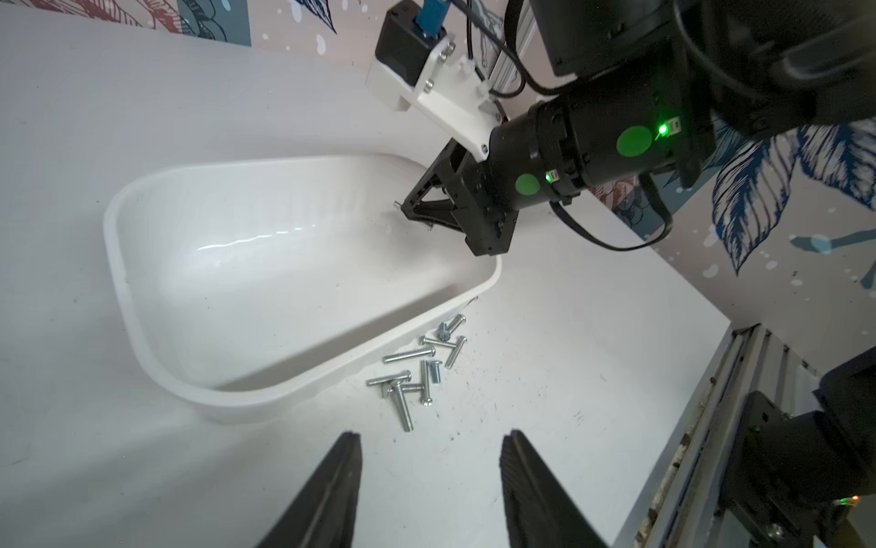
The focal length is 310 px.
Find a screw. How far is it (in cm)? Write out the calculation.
Location: (460, 339)
Edges: (445, 368), (464, 336)
Size in the image = sqrt((464 - 445)^2 + (368 - 336)^2) = 37 px
True size: about 3.2 cm
Distance = focal length * true size / size in the image = 310 * 3.2 / 37 = 26.8 cm
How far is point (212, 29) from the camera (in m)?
0.46
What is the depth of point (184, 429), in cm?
17.3
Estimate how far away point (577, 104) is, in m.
0.16
